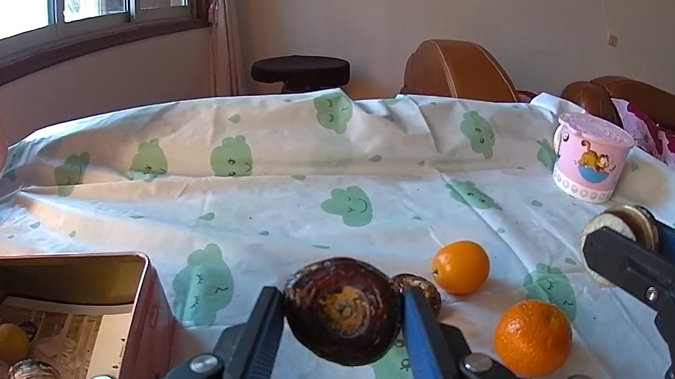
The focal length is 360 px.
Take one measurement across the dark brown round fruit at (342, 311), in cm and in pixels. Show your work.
Real span ≈ 3.7 cm
Edges: (342, 256), (342, 365)
Span in pixels = 365 - 256 = 109 px
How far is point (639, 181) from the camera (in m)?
0.339
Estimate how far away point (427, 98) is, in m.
0.433
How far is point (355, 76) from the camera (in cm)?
238.2
